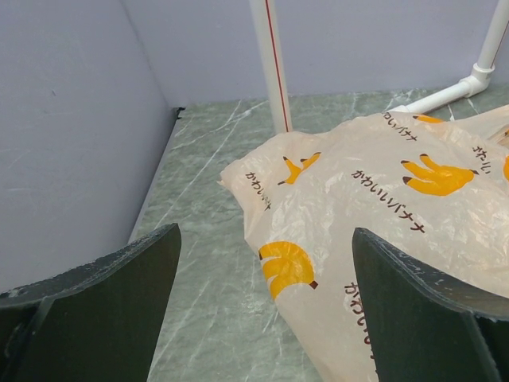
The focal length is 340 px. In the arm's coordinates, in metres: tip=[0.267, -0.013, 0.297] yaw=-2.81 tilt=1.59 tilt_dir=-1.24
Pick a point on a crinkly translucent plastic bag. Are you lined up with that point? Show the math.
Crinkly translucent plastic bag: at (421, 207)
Going straight down, the gripper lands at: (305, 381)
Gap right in the picture: about 0.102 m
Gap up in the picture: about 0.077 m
Picture right, in the arm's axes = (cos(yaw), sin(yaw)) = (cos(-2.81), sin(-2.81)) = (-0.946, -0.326)
Picture up, in the arm's axes = (-sin(yaw), cos(yaw)) = (0.326, -0.946)
Move = gap right * picture right + gap up * picture up = 0.102 * (-0.946, -0.326) + 0.077 * (0.326, -0.946) = (-0.071, -0.106) m
Goal = tip + move = (0.267, -0.013) + (-0.071, -0.106) = (0.196, -0.119) m
Distance to move = sqrt((-0.071)^2 + (-0.106)^2) = 0.128 m
Lined up (within 0.02 m)? 0.128 >= 0.02, so no
